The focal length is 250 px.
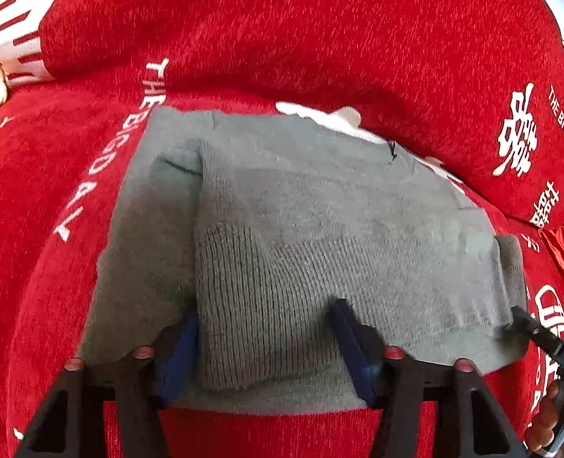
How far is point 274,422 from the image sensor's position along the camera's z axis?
10.2 centimetres

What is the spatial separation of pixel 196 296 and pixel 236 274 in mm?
21

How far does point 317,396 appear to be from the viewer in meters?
0.109

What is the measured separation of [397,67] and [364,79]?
1.74 inches

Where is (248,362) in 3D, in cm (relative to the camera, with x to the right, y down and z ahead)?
(-1.4, 5.7, 9.5)

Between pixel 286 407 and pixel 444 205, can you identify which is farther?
pixel 444 205

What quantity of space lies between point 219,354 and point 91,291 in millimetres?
93

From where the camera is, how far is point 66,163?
17.5cm

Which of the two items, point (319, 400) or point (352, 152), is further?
point (352, 152)

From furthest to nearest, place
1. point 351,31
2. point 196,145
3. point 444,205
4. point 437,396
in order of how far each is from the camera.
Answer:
point 444,205 → point 351,31 → point 196,145 → point 437,396

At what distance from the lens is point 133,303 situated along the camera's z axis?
9.9cm

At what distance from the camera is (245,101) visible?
0.927ft

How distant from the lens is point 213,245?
0.115 meters

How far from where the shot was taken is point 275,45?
0.210 metres

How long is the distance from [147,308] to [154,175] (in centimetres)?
8.3

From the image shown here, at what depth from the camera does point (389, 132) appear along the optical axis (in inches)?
11.93

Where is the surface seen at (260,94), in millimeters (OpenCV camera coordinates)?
(-25, -166, 277)

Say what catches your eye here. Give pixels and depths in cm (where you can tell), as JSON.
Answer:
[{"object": "small grey knit garment", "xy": [308, 237]}, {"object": "red cover", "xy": [308, 41], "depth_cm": 20.5}]
